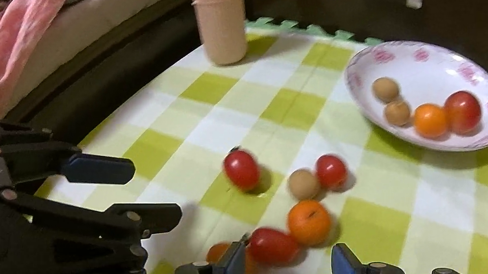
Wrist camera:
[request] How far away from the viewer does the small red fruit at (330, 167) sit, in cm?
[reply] 24.0 centimetres
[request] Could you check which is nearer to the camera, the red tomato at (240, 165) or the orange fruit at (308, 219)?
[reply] the orange fruit
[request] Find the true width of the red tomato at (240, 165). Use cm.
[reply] 3.4 centimetres
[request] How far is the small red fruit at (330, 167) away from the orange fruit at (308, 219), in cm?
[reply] 5.2 centimetres
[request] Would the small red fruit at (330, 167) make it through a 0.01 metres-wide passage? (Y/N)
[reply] N
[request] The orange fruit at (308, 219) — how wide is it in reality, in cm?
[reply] 3.3 centimetres
